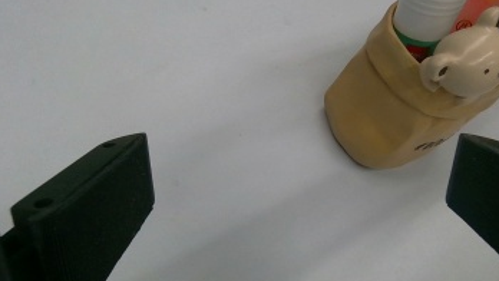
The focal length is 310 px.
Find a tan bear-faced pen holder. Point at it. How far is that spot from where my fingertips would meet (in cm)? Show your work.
Where the fingertips would meet: pixel (307, 147), depth ≈ 11.2 cm
Tan bear-faced pen holder: pixel (392, 118), depth ≈ 15.8 cm
Ahead = object depth − fingertip depth = 15.8 − 11.2 = 4.6 cm
Right of the fingertips ≈ 4.7 cm
Down from the fingertips ≈ -1.4 cm
Total distance = √(ahead² + right² + down²) = √(4.6² + 4.7² + (-1.4)²) = 6.7 cm
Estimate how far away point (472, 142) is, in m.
0.07
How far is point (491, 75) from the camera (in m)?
0.11
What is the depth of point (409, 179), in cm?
20.0
